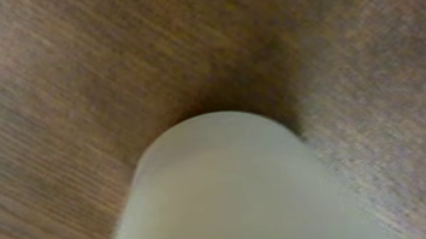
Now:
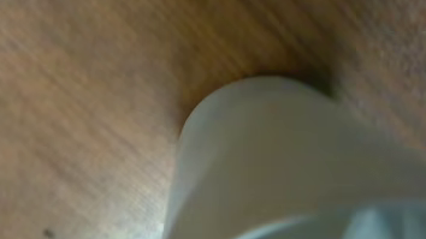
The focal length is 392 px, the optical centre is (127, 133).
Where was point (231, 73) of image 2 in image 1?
out of view
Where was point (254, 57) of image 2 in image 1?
out of view
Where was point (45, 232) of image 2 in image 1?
out of view
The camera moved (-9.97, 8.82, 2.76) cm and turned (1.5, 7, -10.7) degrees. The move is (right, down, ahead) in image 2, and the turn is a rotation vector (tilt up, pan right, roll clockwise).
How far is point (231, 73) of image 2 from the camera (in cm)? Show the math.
Match in image 1: out of view, so can't triangulate
Depth by eye ≈ 13.8 cm
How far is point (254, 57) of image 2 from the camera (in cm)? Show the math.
Match in image 1: out of view, so can't triangulate
Depth by eye ≈ 13.5 cm
